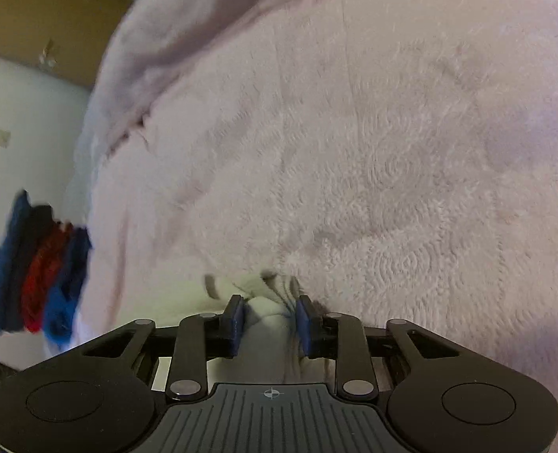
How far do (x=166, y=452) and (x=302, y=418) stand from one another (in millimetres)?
26

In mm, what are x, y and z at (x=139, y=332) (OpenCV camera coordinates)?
(-41, 32, 76)

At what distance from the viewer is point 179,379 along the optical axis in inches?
2.27

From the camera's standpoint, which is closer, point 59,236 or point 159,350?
point 159,350

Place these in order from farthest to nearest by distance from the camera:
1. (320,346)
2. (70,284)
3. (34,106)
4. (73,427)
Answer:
(34,106)
(70,284)
(320,346)
(73,427)

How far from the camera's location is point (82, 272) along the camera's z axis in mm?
449

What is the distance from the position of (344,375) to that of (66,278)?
0.550 metres

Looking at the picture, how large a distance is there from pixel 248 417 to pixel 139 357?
1.41 inches

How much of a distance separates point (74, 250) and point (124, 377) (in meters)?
0.532

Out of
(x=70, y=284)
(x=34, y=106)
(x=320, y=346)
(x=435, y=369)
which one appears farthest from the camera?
(x=34, y=106)

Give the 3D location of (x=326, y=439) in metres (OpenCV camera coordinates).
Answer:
(0.009, 0.038, 0.042)

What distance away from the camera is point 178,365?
0.063m

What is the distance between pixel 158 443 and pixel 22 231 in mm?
583

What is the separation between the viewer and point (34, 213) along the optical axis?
1.379ft

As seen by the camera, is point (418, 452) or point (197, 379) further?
point (197, 379)

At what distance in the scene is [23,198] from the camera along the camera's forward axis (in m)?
0.409

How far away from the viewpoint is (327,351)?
90 millimetres

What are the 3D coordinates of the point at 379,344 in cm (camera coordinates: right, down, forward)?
(3.1, 3.6, 8.1)

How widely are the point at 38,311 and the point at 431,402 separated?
595 millimetres

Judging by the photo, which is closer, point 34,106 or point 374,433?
point 374,433

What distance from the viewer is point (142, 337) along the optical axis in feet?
0.241

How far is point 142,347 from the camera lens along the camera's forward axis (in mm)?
69

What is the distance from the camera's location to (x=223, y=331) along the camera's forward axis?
8.9 cm
